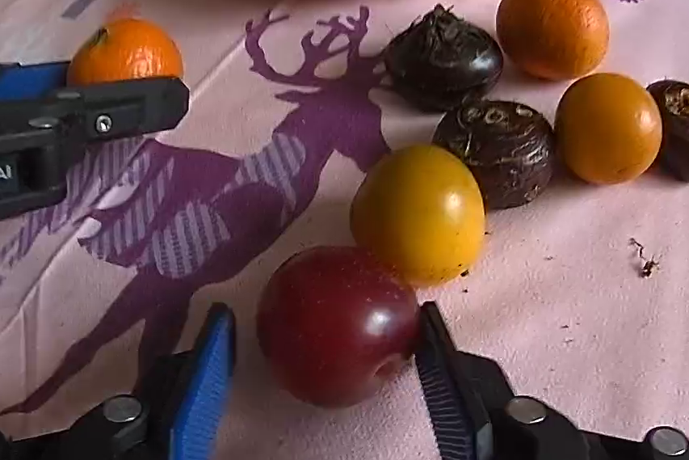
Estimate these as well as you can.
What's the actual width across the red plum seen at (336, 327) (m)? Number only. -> 0.035
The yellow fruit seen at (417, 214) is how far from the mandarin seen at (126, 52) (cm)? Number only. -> 11.0
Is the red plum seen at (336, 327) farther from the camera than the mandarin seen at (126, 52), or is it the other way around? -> mandarin
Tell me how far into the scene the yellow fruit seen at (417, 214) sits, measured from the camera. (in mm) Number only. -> 122
